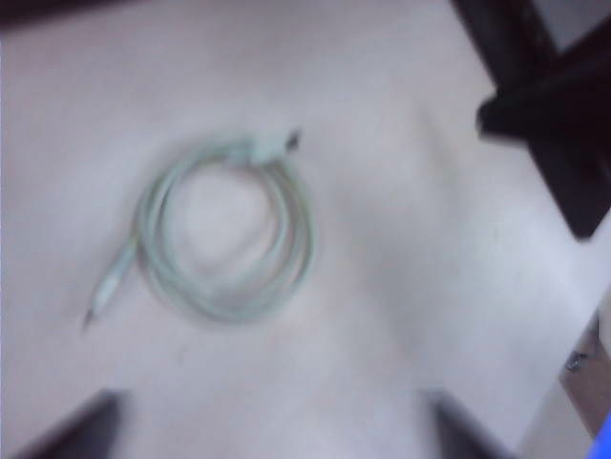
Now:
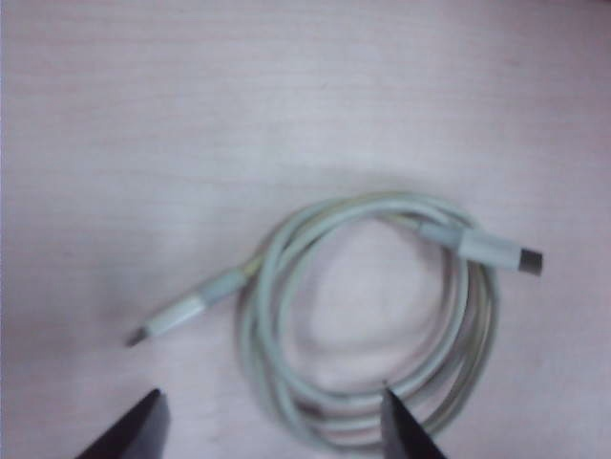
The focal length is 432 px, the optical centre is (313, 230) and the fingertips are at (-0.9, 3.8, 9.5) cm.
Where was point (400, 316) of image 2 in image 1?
[248, 221]
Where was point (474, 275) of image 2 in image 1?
[275, 174]
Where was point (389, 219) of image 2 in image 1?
[203, 170]
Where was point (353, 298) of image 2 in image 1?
[214, 228]
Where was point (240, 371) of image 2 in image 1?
[164, 307]
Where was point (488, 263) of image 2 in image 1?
[269, 159]
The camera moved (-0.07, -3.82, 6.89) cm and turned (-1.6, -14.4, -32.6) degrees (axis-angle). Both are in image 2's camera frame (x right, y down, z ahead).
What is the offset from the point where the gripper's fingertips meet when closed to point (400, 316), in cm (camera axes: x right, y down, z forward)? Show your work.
In image 1: (248, 221)
Lens distortion: small
Without the rotation = (248, 221) rotated by (1.6, 14.4, 32.6) degrees = (370, 206)
Disparity in y = 206 - 316 = -110 px
Pixels from centre = 206 - 230 = -24 px
Depth = (focal length * move down - pixels from centre * move ahead) / disparity = (432 * (-3.82) - (-24) * 6.89) / (-110) = (-1650.24 - (-165.36)) / (-110) = -1484.88 / (-110) = 13.5 cm
Right of the camera = (x - centre x) * depth / focal length = (400 - 313) * 13.5 / 432 = 2.7 cm
Down from the camera = (y - centre y) * depth / focal length = (316 - 230) * 13.5 / 432 = 2.7 cm
Offset = (right, down, depth) - fingertips = (2.7, 2.7, 13.5) - (-0.9, 3.8, 9.5) = (3.6, -1.1, 4.0) cm
Between the fingers? no
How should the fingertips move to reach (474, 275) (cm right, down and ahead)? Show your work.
In image 1: (275, 174)
Lens distortion: small
Without the rotation = (275, 174) rotated by (1.6, 14.4, 32.6) degrees = (419, 180)
Disparity in y = 180 - 275 = -95 px
Pixels from centre = 180 - 230 = -50 px
Depth = (focal length * move down - pixels from centre * move ahead) / disparity = (432 * (-3.82) - (-50) * 6.89) / (-95) = (-1650.24 - (-344.5)) / (-95) = -1305.74 / (-95) = 13.7 cm
Right of the camera = (x - centre x) * depth / focal length = (474 - 313) * 13.7 / 432 = 5.1 cm
Down from the camera = (y - centre y) * depth / focal length = (275 - 230) * 13.7 / 432 = 1.4 cm
Offset = (right, down, depth) - fingertips = (5.1, 1.4, 13.7) - (-0.9, 3.8, 9.5) = (6.0, -2.4, 4.2) cm
Between the fingers? no
